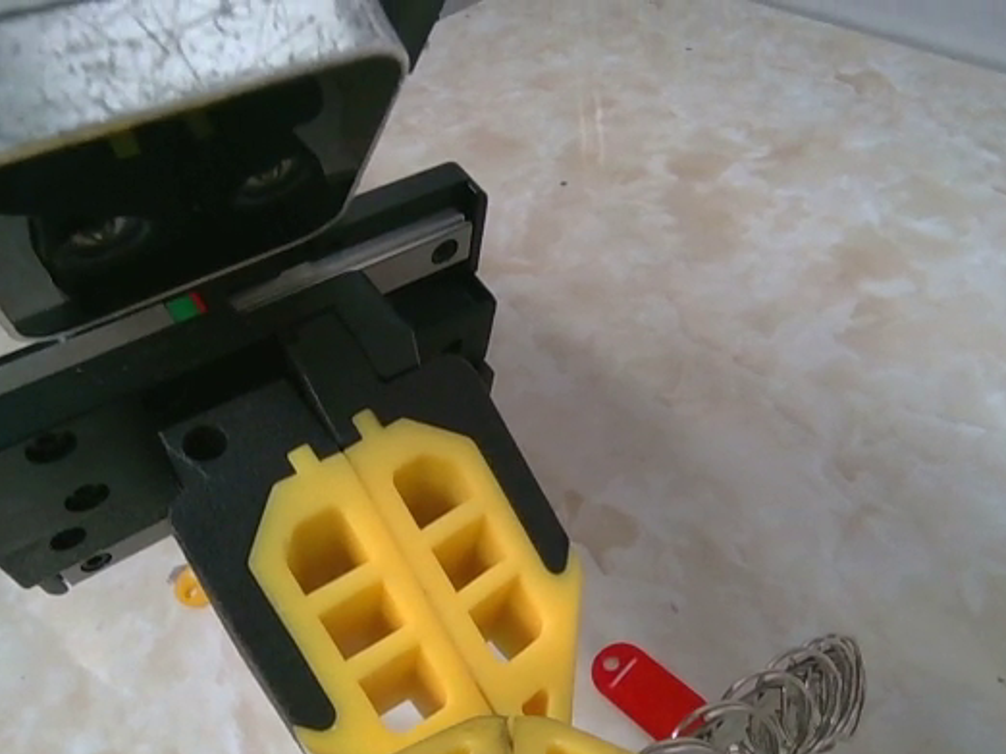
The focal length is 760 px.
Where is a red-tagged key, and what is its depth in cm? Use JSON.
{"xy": [631, 679], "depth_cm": 27.7}
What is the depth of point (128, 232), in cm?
8.5
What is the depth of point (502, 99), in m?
0.572
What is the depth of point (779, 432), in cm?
33.8
